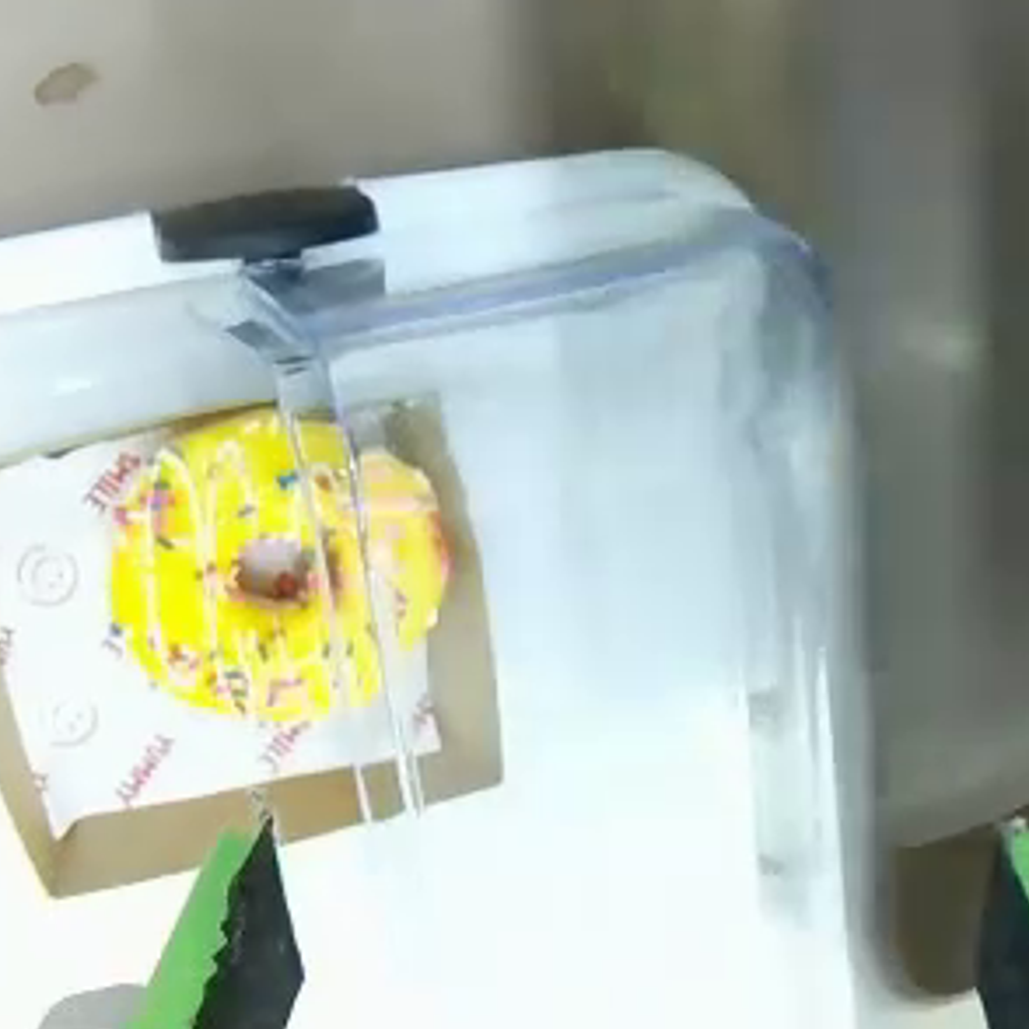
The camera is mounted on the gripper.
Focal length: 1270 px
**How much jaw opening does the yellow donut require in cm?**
9.2

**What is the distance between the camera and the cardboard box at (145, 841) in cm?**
35.4

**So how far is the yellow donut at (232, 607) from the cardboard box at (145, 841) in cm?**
8.4

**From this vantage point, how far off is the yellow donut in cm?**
33.5

